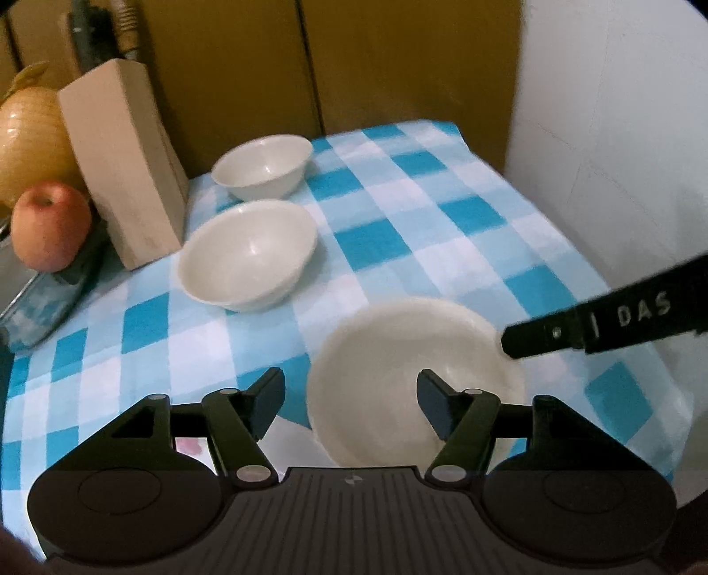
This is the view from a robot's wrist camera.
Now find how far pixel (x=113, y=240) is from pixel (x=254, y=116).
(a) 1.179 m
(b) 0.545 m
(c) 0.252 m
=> (c)
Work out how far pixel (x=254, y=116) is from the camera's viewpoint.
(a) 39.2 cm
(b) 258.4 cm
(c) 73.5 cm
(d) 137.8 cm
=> (a)
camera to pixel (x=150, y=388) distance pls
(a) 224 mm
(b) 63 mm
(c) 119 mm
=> (a)
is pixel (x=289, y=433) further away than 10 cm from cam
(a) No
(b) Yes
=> (b)
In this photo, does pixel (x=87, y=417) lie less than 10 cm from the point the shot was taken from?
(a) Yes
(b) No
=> (b)
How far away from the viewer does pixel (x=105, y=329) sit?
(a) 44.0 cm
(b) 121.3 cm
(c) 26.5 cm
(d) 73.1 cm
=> (c)
